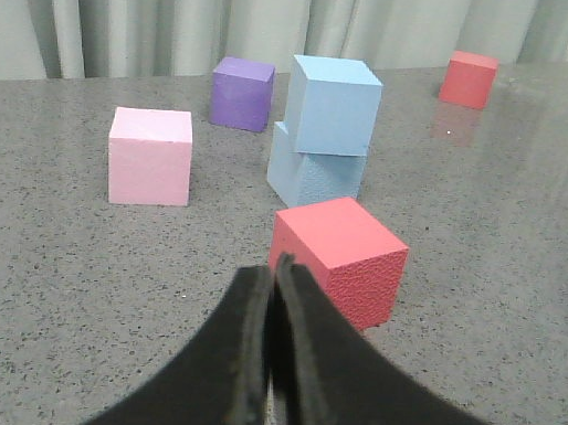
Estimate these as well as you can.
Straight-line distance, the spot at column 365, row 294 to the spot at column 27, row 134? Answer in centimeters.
36.1
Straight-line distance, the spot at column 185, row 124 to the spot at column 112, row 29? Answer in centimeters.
30.1
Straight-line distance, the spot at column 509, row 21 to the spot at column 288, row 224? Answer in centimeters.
82.5
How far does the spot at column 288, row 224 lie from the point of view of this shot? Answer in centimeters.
33.4
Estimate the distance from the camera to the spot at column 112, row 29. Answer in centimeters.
65.5
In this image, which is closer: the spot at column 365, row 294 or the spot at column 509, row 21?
spot at column 365, row 294
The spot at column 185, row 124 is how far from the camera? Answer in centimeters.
43.4
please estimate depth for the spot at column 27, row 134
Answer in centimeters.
50.7
